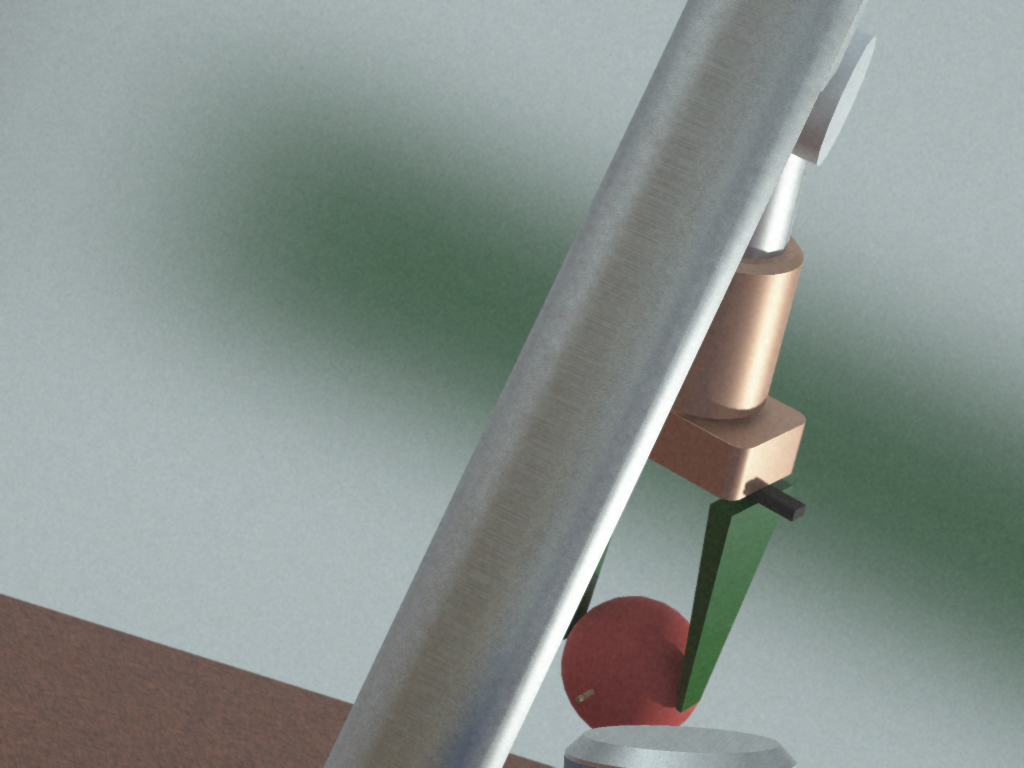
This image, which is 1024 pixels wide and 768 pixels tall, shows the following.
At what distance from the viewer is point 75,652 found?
4893mm

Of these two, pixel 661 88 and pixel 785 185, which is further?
pixel 785 185

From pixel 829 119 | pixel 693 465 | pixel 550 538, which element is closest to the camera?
pixel 550 538

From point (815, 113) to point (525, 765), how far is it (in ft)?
15.362

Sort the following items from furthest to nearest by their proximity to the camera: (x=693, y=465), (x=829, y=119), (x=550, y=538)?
(x=693, y=465), (x=829, y=119), (x=550, y=538)

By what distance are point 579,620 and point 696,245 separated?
49.6 centimetres

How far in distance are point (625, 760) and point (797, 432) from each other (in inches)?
19.13

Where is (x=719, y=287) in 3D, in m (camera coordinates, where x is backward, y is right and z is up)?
(-0.652, 0.052, 0.024)

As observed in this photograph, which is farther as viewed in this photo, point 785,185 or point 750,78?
point 785,185

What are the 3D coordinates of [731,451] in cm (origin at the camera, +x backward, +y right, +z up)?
(-101.6, 8.6, -2.7)

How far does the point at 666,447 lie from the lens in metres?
1.036

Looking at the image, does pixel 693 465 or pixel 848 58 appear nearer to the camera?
pixel 848 58

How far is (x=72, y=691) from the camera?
463.8cm

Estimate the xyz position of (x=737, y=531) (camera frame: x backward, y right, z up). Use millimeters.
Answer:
(-1039, 91, -59)

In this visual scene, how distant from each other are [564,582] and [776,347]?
39.9 cm

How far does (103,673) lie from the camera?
483.6 cm

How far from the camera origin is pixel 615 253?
64.4 centimetres

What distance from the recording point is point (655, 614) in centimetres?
110.2

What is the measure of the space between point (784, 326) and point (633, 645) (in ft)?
0.522

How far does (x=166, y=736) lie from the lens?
15.151 ft

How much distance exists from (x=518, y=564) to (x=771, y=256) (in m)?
0.393

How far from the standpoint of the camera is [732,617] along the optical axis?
108.2cm

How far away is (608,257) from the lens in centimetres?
64.4
